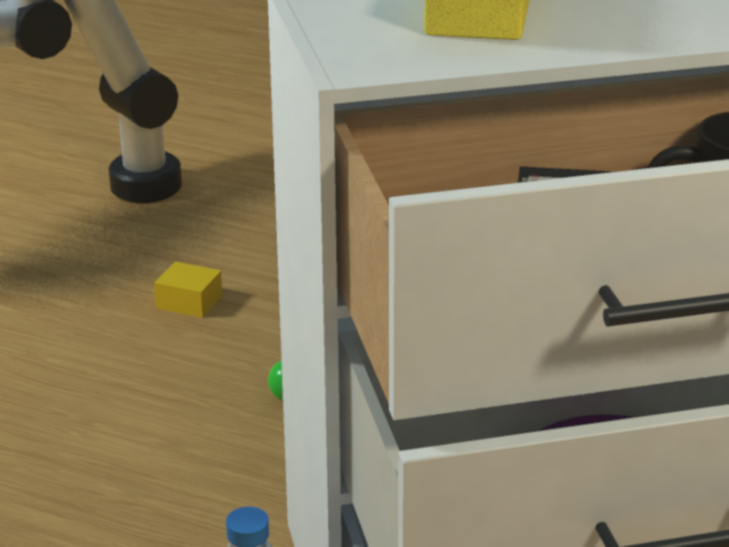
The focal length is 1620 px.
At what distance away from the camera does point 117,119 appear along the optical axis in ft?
7.21

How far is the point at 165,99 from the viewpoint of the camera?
6.358ft

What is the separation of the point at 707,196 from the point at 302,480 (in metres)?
0.48

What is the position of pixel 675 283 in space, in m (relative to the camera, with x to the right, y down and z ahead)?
(0.191, 0.006, 0.998)

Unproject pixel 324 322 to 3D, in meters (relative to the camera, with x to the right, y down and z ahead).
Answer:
(-0.027, 0.034, 1.125)

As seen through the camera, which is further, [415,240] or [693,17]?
[693,17]

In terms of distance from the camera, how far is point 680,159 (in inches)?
46.57

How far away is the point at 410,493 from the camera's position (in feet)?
3.28

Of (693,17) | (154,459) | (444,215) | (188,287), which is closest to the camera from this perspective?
(444,215)

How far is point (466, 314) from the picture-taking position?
38.34 inches

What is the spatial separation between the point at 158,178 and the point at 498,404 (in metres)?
1.03

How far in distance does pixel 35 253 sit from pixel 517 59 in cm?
93.6

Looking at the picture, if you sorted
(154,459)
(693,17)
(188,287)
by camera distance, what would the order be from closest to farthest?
(693,17) < (154,459) < (188,287)

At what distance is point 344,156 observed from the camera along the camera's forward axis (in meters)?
1.07

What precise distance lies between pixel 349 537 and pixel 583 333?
0.32 meters

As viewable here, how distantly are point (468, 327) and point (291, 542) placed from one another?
1.654ft

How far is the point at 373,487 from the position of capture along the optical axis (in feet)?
3.63

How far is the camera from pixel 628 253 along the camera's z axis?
3.212 feet

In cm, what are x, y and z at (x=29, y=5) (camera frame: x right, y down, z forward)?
(-37.4, -30.0, 181.3)

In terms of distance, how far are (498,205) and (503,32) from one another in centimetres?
20.9

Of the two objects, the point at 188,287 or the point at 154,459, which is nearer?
the point at 154,459

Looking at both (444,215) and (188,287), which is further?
(188,287)

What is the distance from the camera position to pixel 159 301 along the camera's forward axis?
1.76 m
